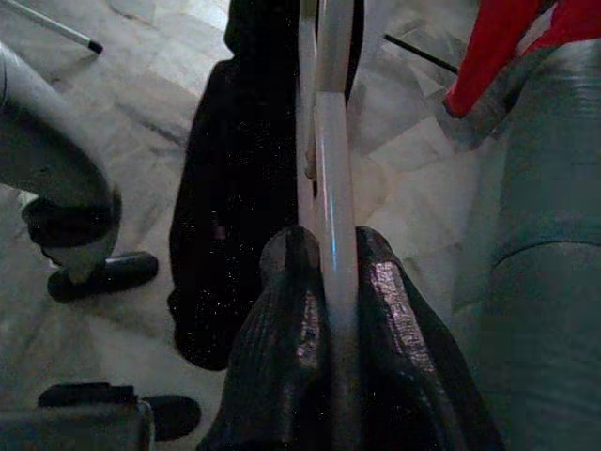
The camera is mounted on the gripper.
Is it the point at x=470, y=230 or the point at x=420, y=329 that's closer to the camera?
point at x=420, y=329

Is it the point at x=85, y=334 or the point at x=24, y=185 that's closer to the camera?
point at x=24, y=185

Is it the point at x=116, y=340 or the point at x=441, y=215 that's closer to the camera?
point at x=116, y=340

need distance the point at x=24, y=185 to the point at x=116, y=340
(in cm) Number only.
41.1

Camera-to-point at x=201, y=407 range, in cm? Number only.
63.8

